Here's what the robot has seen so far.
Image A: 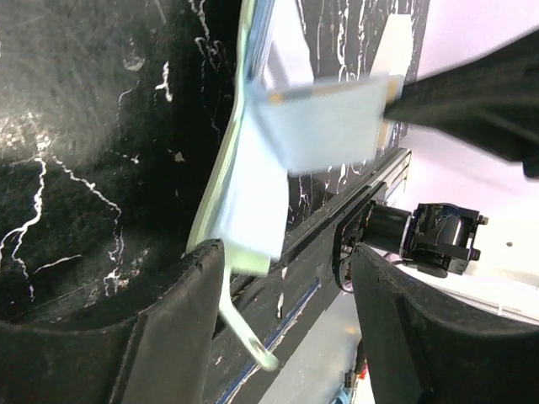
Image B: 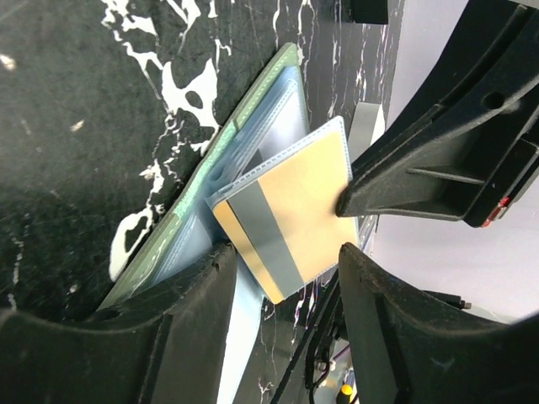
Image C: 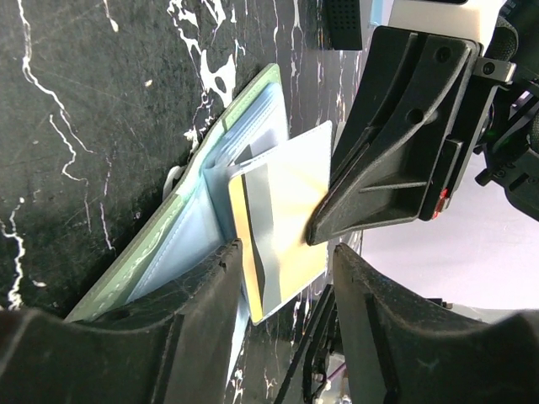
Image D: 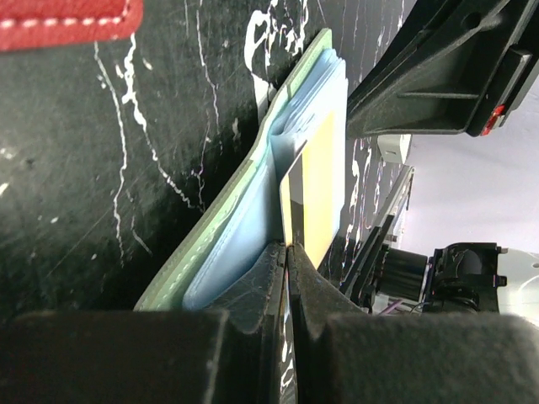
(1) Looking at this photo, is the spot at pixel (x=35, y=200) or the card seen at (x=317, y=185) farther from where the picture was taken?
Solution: The card seen at (x=317, y=185)
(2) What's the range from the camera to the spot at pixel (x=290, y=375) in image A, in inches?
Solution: 15.8 inches
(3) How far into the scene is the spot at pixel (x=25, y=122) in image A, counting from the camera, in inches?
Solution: 4.6 inches
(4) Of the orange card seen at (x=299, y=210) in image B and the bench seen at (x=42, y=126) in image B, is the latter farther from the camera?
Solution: No
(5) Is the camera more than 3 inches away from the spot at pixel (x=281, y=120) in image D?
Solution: Yes
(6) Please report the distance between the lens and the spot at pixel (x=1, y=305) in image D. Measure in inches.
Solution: 2.7 inches
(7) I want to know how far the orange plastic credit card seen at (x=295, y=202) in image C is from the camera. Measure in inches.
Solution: 6.4 inches
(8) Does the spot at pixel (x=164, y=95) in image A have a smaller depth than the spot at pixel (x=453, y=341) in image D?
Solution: No
